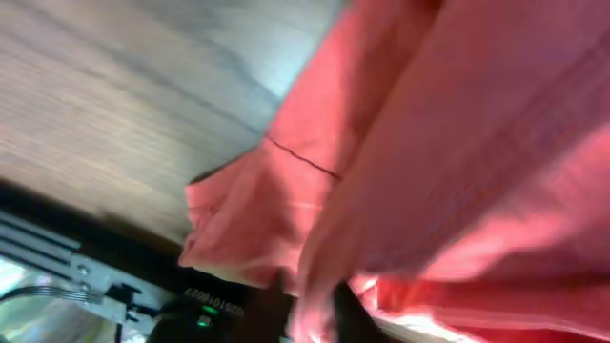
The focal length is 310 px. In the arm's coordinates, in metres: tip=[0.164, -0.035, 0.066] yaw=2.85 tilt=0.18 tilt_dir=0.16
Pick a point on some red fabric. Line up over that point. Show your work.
Red fabric: at (416, 87)
Spot straight below the gripper: (330, 161)
Offset right in the image ≈ 0.035 m
Offset up in the image ≈ 0.044 m
Image right, in the arm's axes = (cos(yaw), sin(yaw)) = (cos(2.85), sin(2.85)) = (-0.958, 0.287)
Image up, in the arm's axes = (-sin(yaw), cos(yaw)) = (-0.287, -0.958)
Move = offset right × image right + offset up × image up = 0.035 × (-0.958, 0.287) + 0.044 × (-0.287, -0.958) = (-0.046, -0.032) m
New position = tip + move = (0.164, -0.035) + (-0.046, -0.032) = (0.118, -0.067) m
Distance to move = √((-0.046)² + (-0.032)²) = 0.056 m
Lined up already (within 0.02 m)? 0.056 ≥ 0.02, so no
